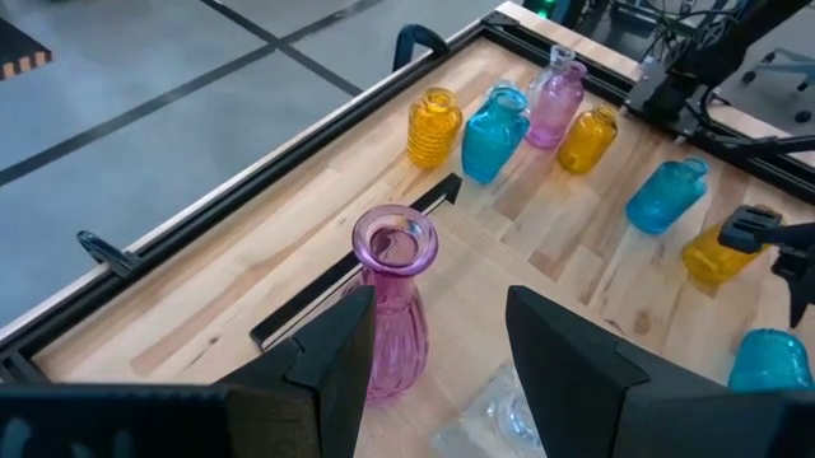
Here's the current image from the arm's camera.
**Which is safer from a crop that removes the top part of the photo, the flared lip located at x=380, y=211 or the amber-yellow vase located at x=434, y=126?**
the flared lip

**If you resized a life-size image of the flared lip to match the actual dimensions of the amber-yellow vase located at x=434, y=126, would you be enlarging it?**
yes

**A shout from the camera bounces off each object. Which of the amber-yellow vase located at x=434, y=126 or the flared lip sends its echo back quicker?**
the flared lip

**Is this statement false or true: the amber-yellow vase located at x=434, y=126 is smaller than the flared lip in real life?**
false

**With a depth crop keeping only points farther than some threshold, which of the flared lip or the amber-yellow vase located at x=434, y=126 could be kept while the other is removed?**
the amber-yellow vase

